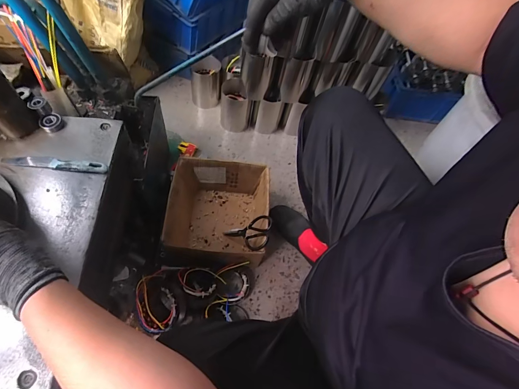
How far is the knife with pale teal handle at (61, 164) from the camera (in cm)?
48.6
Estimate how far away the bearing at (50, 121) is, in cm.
52.7
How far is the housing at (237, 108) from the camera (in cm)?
108.4
